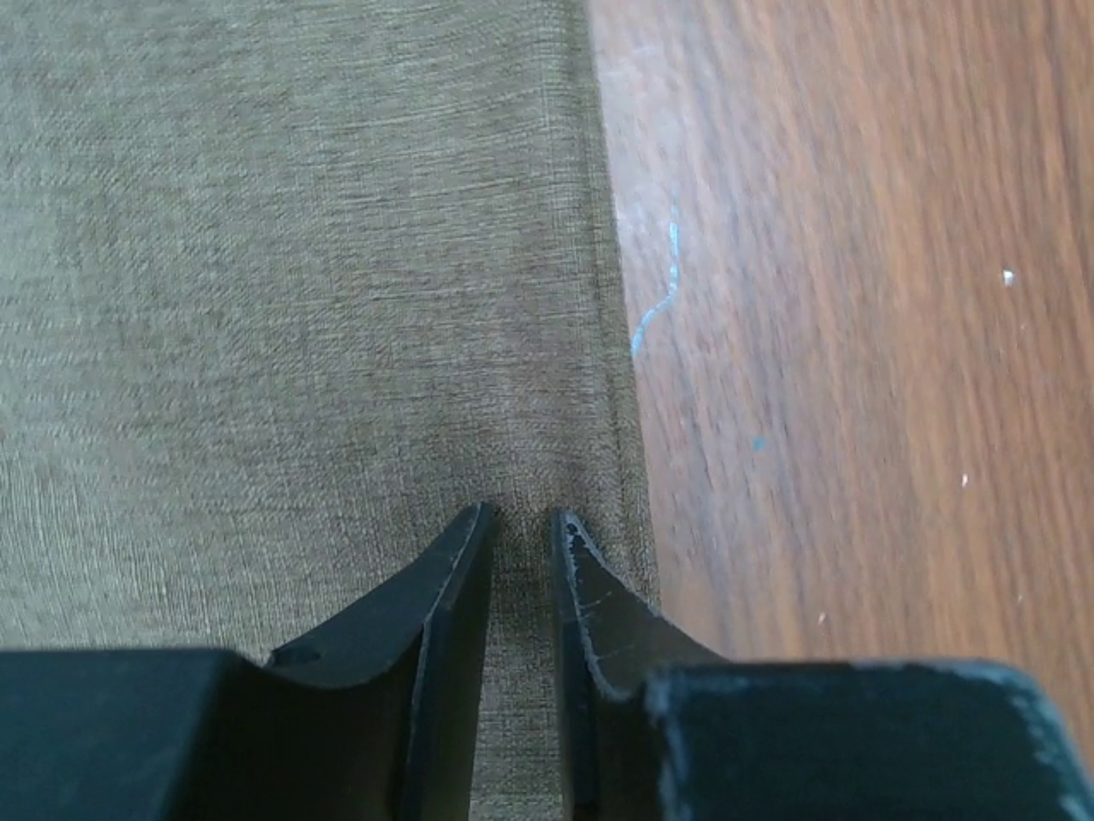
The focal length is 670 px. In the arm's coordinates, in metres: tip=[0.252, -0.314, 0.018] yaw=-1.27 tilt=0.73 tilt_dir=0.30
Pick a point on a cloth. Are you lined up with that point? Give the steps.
Cloth: at (313, 295)
Spot straight below the gripper: (522, 519)
Error right in the image: about -0.045 m
Error up in the image: about 0.051 m
Image right, in the arm's axes = (cos(yaw), sin(yaw)) = (cos(-1.27), sin(-1.27)) = (0.296, -0.955)
Image up, in the arm's axes = (-sin(yaw), cos(yaw)) = (0.955, 0.296)
Move = error right * image right + error up * image up = -0.045 * (0.296, -0.955) + 0.051 * (0.955, 0.296) = (0.035, 0.058) m
Goal = tip + move = (0.252, -0.314) + (0.035, 0.058) = (0.287, -0.256) m
Length of the move = sqrt(0.035^2 + 0.058^2) = 0.068 m
Lined up (within 0.02 m)? 0.068 >= 0.02, so no
